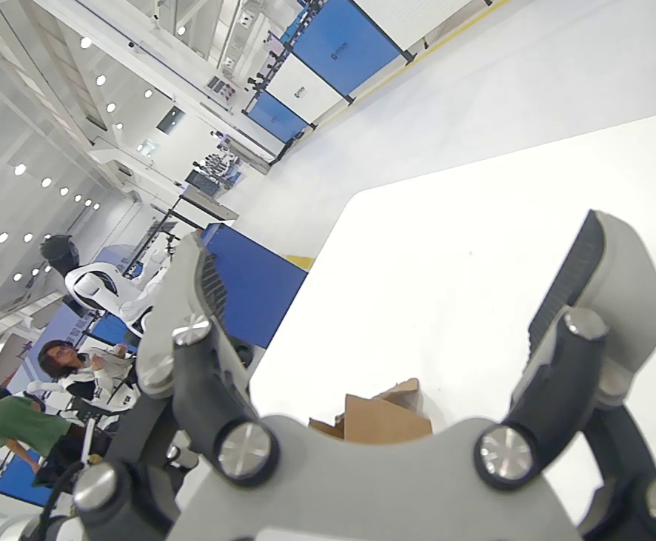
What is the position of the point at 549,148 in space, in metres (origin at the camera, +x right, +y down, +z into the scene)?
(0.324, -0.173, 0.460)

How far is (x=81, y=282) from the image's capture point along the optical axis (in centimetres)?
231.9

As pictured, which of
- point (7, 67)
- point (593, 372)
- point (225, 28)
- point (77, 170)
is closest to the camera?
point (593, 372)

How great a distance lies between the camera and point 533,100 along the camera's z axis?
162.2 centimetres

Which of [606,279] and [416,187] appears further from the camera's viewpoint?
[416,187]

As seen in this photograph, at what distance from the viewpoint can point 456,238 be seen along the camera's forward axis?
534 millimetres

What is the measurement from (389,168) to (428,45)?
2.084 meters

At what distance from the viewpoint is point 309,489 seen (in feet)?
0.197

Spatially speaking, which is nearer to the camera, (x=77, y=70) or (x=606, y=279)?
(x=606, y=279)

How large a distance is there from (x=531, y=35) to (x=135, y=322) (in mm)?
3210

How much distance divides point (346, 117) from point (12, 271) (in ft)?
19.560

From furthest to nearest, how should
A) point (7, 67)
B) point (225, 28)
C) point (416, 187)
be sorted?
point (225, 28)
point (7, 67)
point (416, 187)

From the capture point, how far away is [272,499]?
60mm

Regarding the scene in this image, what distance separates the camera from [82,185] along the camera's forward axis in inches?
255.72

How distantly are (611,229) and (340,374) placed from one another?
56.2 centimetres

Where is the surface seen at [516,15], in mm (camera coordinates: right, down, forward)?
(1424, -1903, 2251)

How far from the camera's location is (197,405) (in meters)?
0.075

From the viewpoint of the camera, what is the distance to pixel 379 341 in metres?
0.569

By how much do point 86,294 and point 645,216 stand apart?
2.676 metres

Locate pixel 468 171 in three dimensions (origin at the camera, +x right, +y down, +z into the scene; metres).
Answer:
(0.258, -0.175, 0.596)

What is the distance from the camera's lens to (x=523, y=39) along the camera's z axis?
2008mm

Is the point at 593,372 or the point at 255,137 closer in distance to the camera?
the point at 593,372

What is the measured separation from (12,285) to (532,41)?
780.1 centimetres
